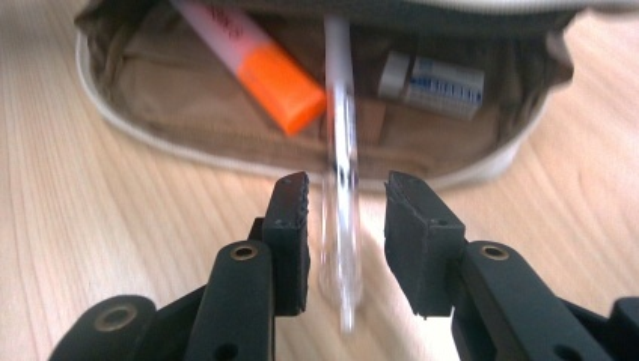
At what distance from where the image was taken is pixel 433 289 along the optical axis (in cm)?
7.5

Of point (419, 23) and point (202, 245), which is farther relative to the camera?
point (202, 245)

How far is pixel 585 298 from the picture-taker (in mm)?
121

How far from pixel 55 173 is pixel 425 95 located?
17.9 centimetres

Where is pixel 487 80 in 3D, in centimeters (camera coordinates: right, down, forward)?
(7.5, -4.5, 14.6)

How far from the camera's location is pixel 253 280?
0.060m

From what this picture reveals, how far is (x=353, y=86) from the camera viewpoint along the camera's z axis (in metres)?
0.154

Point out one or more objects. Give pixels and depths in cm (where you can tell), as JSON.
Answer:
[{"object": "open case", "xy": [190, 115], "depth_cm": 15.9}, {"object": "orange-capped marker", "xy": [258, 63], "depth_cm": 14.0}, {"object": "clear pen", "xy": [342, 172]}]

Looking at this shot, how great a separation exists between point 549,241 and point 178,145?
0.165 m

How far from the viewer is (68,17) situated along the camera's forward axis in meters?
0.205

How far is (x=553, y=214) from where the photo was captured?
135mm

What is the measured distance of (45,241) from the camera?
144 millimetres

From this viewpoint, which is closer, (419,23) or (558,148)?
(419,23)

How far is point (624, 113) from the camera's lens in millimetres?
152

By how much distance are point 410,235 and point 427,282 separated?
1.1cm

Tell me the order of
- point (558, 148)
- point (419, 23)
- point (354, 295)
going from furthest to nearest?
point (558, 148) > point (354, 295) > point (419, 23)

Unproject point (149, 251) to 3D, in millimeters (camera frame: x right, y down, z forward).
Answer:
(-72, 31, 139)
